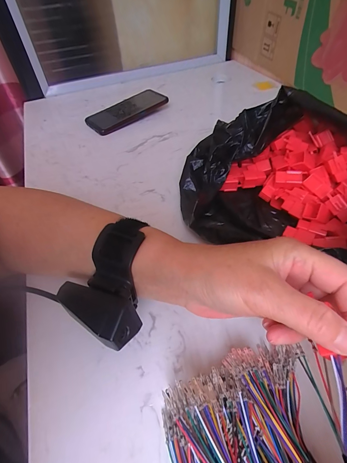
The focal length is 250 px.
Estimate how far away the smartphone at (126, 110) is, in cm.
50.7
